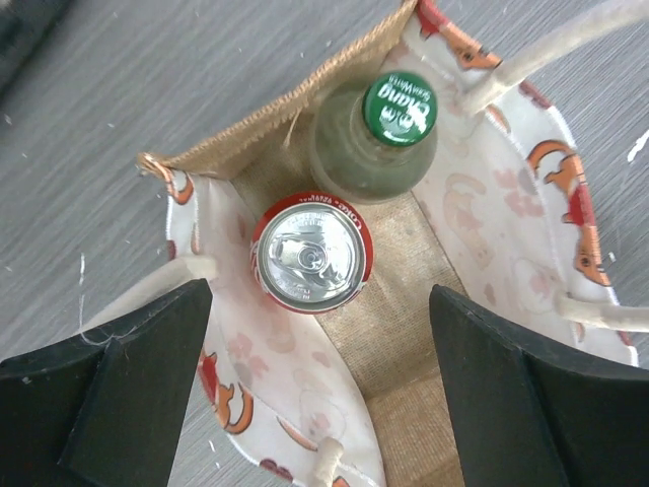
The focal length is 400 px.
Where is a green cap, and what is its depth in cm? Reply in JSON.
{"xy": [400, 103], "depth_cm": 13.7}
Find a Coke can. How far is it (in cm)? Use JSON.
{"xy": [311, 253], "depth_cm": 19.6}
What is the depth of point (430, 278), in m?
0.315
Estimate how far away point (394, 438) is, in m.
0.230
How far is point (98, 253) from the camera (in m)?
0.305
